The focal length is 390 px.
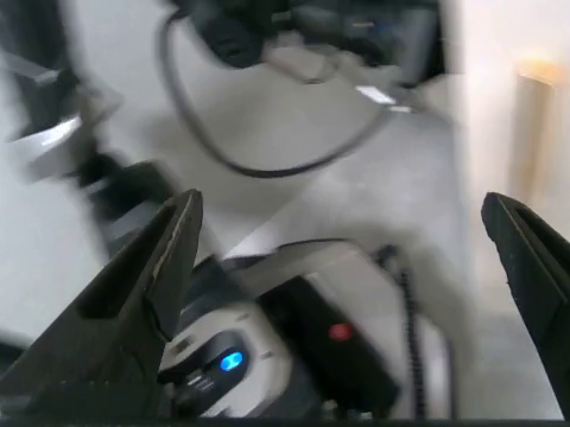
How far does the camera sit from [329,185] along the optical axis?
3.403 feet

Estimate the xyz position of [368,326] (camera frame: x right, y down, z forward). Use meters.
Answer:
(0.182, 0.246, 0.834)

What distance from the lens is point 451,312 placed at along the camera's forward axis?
2.517 feet

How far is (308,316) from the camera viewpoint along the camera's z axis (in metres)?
0.904

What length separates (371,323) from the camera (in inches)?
32.83

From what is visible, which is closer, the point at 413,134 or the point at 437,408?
the point at 437,408

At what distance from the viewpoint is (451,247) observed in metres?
0.823

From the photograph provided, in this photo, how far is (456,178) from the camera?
0.889 meters

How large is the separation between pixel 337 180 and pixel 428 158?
9.36 inches

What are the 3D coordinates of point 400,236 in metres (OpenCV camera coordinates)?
(0.269, 0.054, 0.887)

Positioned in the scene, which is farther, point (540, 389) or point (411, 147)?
point (411, 147)

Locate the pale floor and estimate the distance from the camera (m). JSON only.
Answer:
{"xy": [415, 237], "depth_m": 0.869}

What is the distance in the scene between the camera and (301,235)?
3.318ft

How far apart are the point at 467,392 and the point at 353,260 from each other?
0.357m

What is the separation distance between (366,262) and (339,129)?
35.5 centimetres

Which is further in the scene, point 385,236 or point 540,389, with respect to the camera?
point 385,236

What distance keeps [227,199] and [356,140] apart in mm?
385

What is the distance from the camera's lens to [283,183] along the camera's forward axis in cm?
104.0
